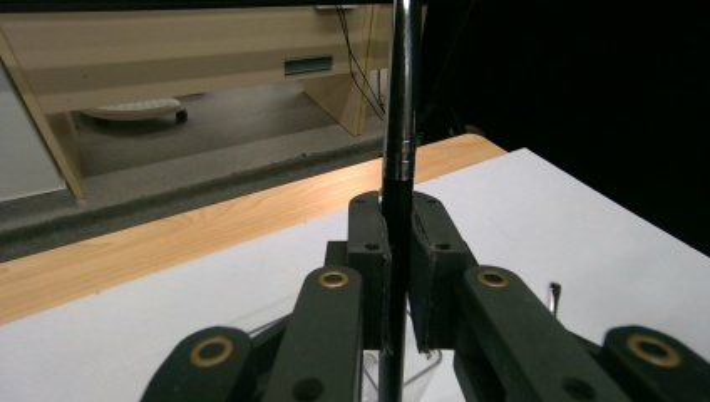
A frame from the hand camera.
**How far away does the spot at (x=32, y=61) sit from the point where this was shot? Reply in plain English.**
The range from the camera to the spot at (x=32, y=61) is 99.3 cm.

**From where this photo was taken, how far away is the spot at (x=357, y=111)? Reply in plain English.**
The distance between the lens and the spot at (x=357, y=111) is 172.8 cm.

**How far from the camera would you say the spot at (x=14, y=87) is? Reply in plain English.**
In this image, the depth of the spot at (x=14, y=87) is roughly 97.9 cm.

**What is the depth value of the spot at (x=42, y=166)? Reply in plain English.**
Relative to the camera, the spot at (x=42, y=166) sits at a depth of 112.1 cm.

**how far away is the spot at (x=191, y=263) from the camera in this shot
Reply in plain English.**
From where the picture was taken, the spot at (x=191, y=263) is about 34.6 cm away.

